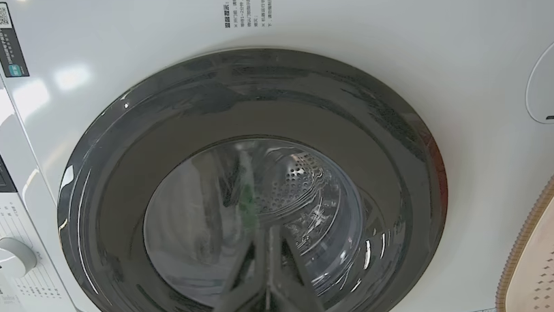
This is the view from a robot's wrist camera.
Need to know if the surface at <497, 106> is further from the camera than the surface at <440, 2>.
Yes
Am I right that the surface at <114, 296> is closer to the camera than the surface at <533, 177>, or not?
Yes
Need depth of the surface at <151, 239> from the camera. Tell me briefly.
About 46.7 cm.
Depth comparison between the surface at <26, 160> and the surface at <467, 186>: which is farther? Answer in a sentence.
My answer is the surface at <467, 186>.
